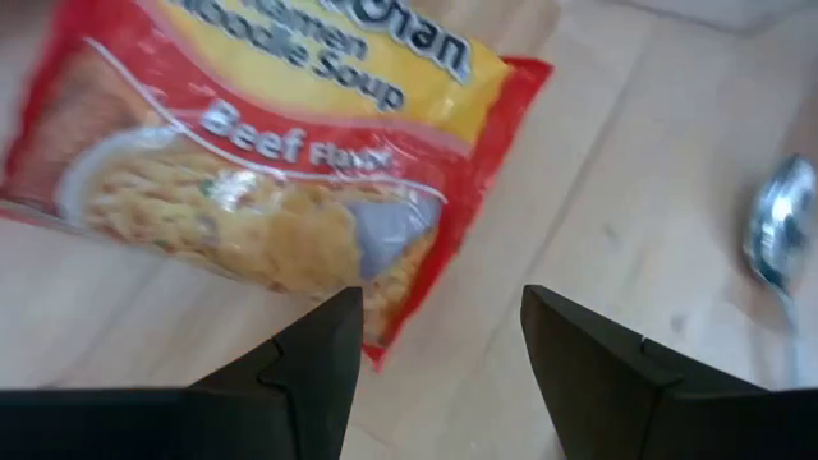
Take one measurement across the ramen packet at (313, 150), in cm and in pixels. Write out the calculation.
Actual size ≈ 13.5 cm
Endpoints: (48, 44), (475, 215)
Size in the image = √((475 − 48)² + (215 − 44)²) = 460 px
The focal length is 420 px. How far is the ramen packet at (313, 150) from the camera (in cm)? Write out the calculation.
Distance = focal length × actual size ÷ size in the image = 420 × 13.5 ÷ 460 = 12.3 cm
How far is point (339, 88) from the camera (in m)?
0.118
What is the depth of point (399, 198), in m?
0.128
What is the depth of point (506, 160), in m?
0.177
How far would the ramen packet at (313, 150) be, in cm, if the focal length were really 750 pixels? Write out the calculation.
Distance = focal length × actual size ÷ size in the image = 750 × 13.5 ÷ 460 = 22.0 cm
